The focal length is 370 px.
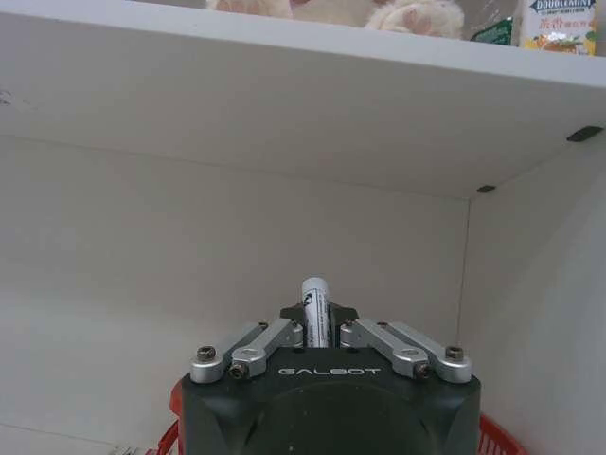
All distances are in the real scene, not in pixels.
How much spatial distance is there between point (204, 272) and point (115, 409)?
175 mm

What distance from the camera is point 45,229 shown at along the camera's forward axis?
1.435 feet

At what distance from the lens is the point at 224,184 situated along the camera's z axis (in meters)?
0.439

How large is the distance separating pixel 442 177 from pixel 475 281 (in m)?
0.114

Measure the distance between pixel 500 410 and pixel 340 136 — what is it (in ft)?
0.845

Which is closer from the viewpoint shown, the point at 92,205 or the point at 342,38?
the point at 342,38

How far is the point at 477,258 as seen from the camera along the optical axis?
1.259ft

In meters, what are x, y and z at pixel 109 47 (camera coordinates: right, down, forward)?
(-0.119, -0.115, 0.231)

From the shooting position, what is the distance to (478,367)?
1.128 feet

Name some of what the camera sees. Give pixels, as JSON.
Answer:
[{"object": "slim white-tipped pen", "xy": [314, 311]}]

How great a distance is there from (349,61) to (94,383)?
16.46 inches

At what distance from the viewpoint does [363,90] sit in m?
0.232

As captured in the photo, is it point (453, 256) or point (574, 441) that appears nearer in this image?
point (574, 441)

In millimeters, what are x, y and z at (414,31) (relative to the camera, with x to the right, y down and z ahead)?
(74, -127, 235)

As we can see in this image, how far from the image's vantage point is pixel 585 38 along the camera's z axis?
228mm

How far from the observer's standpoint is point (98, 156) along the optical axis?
0.449m

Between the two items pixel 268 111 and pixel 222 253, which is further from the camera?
pixel 222 253

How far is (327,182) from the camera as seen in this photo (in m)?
0.435
